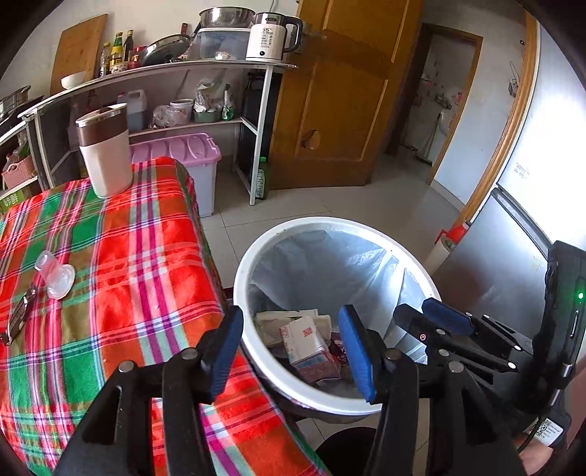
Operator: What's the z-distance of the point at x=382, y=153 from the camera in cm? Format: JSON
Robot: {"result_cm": 241.8}
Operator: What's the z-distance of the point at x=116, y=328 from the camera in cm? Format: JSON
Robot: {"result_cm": 14.7}
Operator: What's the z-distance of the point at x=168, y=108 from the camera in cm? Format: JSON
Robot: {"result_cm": 81.7}
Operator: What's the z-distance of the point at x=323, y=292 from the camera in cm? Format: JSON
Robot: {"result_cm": 34.2}
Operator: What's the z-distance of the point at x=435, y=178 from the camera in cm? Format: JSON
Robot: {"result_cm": 199.6}
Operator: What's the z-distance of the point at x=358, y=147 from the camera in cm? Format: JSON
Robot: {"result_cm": 129.4}
